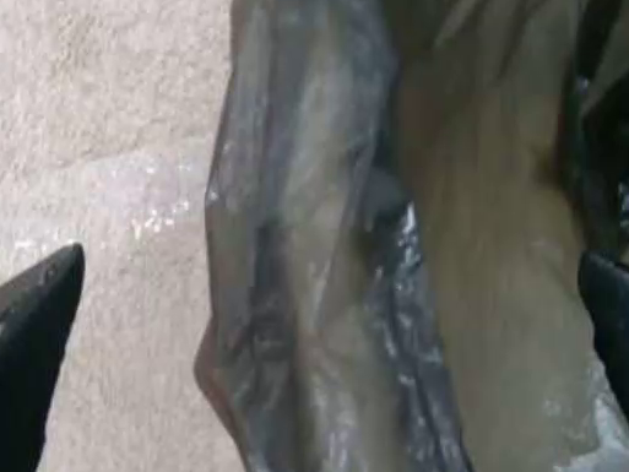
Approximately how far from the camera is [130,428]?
28.1cm

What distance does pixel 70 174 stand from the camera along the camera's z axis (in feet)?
1.074

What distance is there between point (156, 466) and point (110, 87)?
0.171m

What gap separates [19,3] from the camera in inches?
14.39

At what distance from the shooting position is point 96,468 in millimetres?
274

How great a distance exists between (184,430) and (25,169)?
14.7cm

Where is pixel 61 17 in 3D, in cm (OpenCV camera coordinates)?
(-15.8, -10.2, 36.4)

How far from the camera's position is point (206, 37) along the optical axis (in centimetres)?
37.1

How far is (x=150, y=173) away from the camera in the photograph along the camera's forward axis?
1.091ft

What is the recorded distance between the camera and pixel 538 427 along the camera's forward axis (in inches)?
11.96

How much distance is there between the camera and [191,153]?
0.341 metres

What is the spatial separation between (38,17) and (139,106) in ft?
0.274

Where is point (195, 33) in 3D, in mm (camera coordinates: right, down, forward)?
(-74, -93, 370)

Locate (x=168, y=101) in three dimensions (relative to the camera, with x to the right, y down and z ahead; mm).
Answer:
(-87, -59, 351)

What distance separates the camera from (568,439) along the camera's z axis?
301 millimetres
